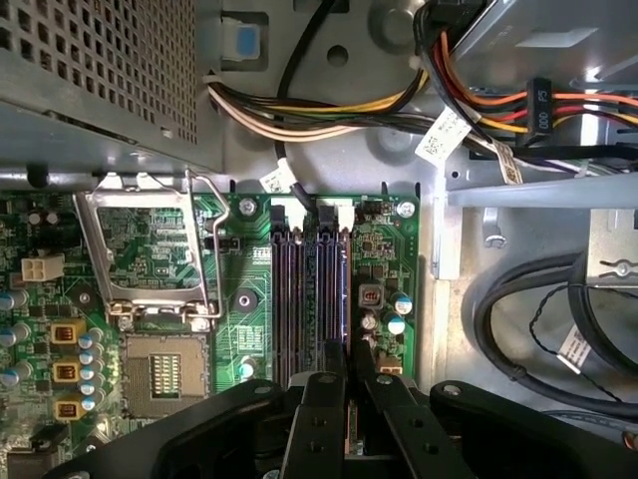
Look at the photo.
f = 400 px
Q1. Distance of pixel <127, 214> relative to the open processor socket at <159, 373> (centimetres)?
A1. 7.6 cm

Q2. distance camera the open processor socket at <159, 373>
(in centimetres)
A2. 18.5 cm

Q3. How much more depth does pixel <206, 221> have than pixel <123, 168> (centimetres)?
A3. 2.7 cm

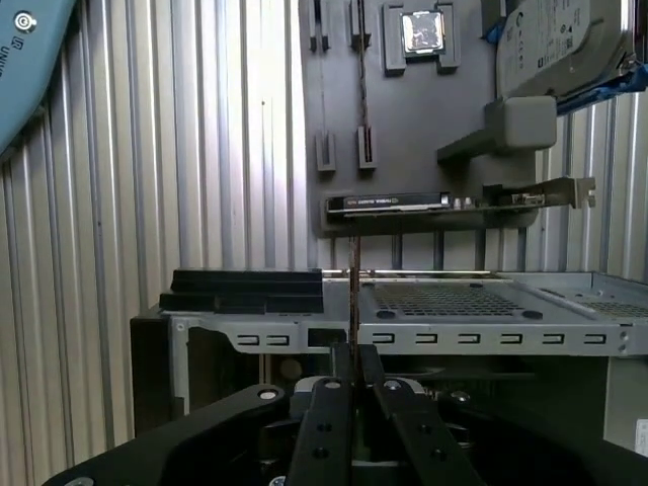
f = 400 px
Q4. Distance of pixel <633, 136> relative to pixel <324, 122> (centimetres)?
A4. 28.5 cm

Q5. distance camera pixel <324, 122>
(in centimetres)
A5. 35.6 cm

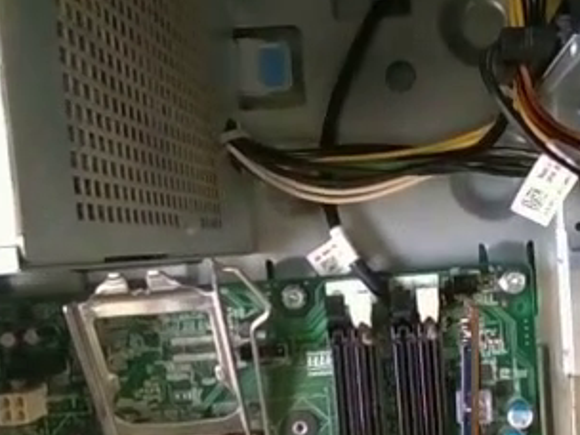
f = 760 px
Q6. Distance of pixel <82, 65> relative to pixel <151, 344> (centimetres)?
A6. 13.3 cm

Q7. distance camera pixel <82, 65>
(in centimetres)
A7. 14.2 cm

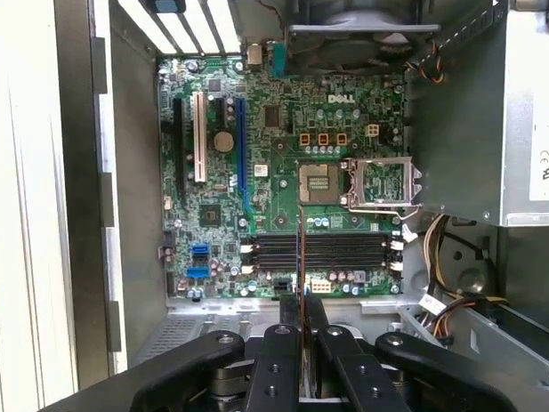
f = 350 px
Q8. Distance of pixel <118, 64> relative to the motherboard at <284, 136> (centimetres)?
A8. 15.8 cm

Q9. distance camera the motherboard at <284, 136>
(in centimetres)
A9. 35.2 cm

